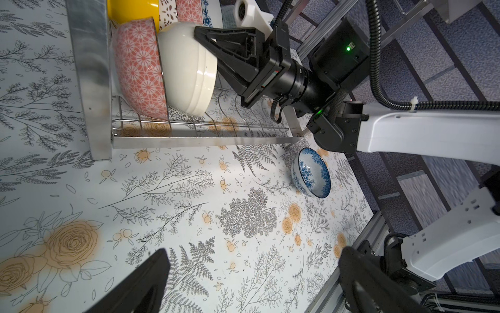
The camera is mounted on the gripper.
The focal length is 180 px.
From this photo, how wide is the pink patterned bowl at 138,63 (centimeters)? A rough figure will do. 5
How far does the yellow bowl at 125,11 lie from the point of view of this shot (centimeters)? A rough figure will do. 23
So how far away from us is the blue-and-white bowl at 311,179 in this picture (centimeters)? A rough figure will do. 46
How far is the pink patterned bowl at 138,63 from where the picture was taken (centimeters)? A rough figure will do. 18
